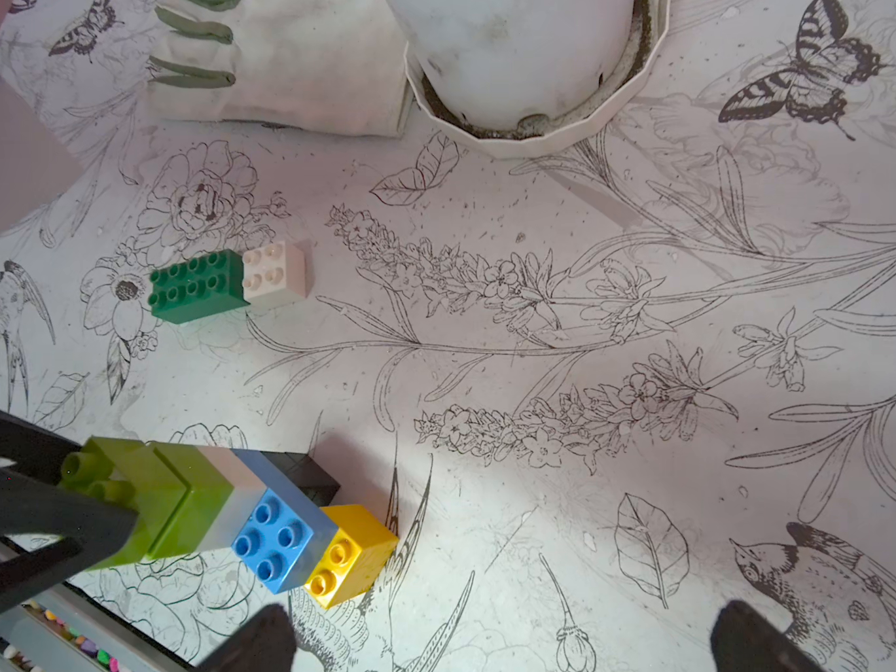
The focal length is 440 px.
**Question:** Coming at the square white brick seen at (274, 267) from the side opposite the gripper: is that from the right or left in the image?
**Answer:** left

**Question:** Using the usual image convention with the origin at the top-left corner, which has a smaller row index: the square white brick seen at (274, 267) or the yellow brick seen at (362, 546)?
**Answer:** the square white brick

